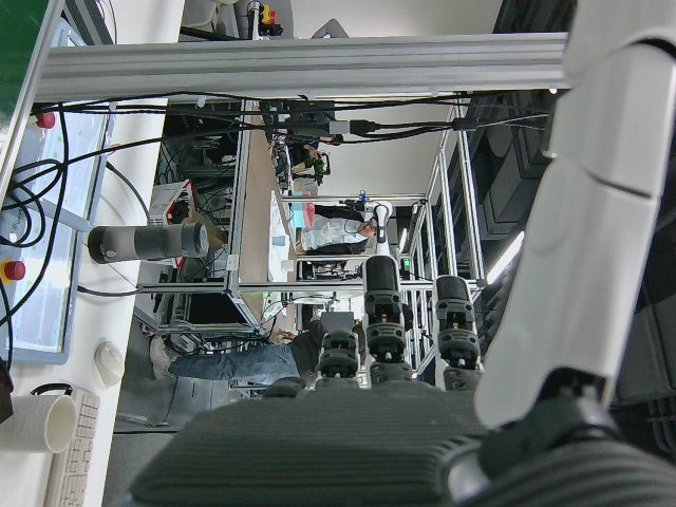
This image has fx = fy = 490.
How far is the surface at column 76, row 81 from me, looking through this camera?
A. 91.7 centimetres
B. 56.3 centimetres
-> B.
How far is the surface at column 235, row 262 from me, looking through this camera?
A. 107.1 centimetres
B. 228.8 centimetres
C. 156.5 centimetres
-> B.
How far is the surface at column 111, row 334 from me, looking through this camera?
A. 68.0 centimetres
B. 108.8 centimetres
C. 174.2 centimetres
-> B.
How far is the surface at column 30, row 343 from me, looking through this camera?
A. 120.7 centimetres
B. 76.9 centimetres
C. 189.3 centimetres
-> B.
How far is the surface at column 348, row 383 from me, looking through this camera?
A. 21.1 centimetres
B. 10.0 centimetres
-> A.
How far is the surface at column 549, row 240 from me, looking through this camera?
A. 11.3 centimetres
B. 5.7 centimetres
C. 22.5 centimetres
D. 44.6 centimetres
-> A.
